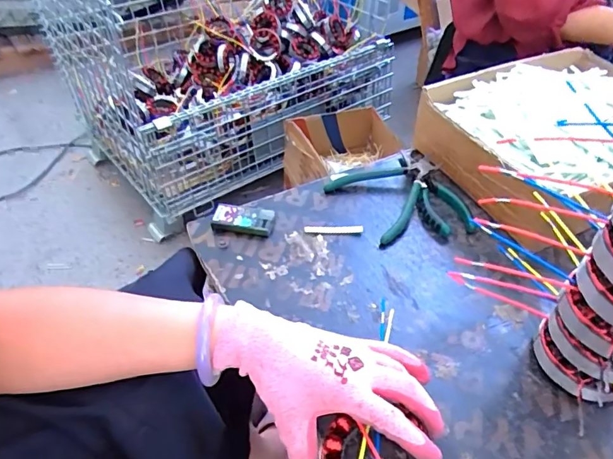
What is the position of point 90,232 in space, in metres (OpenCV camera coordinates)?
(-0.623, 0.010, 1.399)

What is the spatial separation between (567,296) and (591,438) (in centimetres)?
12.2

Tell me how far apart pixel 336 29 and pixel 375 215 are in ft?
3.474

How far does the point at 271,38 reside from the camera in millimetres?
1338

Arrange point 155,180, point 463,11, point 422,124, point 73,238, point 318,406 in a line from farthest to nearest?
point 73,238
point 155,180
point 463,11
point 422,124
point 318,406

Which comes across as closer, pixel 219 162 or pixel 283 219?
pixel 283 219

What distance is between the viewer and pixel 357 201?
58.5 cm

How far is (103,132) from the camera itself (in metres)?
1.499

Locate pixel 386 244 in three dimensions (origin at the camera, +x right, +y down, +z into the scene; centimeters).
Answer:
(9.2, 1.8, 53.3)

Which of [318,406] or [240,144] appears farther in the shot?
[240,144]

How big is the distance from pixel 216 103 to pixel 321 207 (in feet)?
2.355

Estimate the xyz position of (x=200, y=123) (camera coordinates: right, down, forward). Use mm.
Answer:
(-260, -261, 1176)

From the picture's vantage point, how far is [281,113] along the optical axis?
1.291 metres

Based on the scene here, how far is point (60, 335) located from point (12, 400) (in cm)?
7.9

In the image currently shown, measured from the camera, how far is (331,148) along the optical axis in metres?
1.269

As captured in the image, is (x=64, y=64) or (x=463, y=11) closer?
(x=463, y=11)

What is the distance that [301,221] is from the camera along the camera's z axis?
0.558 metres

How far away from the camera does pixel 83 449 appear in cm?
38.0

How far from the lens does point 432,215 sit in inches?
21.64

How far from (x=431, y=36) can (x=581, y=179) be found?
69.8 cm

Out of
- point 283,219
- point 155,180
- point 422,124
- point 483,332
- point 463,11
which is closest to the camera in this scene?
point 483,332

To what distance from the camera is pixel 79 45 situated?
1.344m

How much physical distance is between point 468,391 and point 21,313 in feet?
1.193
